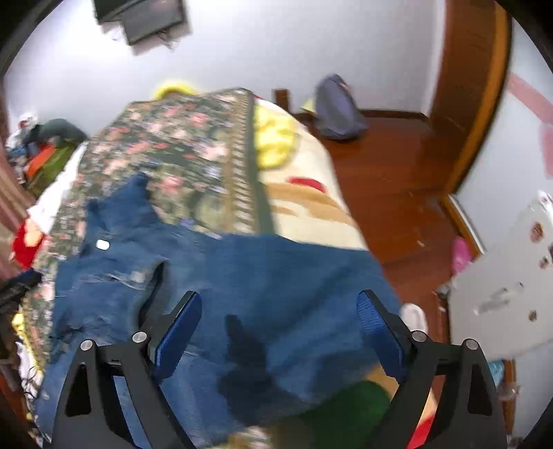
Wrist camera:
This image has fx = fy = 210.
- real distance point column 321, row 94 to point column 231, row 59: 659 mm
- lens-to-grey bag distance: 1189 mm
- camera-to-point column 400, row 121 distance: 1477 mm
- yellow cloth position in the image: column 277, row 138
